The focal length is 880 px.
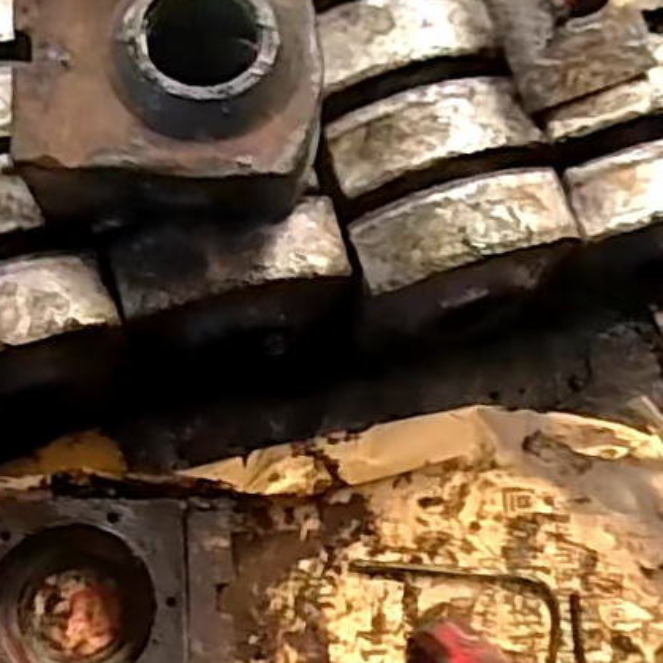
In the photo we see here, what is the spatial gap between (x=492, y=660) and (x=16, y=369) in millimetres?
419

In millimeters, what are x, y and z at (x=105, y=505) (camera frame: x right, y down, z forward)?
(-168, 131, 649)

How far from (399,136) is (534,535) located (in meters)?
0.343

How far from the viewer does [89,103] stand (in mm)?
562

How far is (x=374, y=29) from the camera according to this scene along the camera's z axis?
0.666 metres

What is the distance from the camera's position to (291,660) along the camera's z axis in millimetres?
688

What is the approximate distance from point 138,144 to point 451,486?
1.240ft

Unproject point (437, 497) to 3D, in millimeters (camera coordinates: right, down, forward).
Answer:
(91, 143, 739)

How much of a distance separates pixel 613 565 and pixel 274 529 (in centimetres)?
28.9

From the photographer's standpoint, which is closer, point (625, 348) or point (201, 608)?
point (201, 608)

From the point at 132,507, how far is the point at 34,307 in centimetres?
16.5

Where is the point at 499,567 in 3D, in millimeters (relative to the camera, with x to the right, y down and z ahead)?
(142, 200, 724)

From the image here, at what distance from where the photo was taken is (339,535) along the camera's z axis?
2.374ft

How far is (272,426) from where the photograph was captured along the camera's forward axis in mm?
755

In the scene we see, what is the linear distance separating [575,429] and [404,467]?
14.5 centimetres

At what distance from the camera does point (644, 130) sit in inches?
26.36

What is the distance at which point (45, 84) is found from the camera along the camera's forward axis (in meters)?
0.559

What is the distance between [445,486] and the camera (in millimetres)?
742

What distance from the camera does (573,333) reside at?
2.642 feet
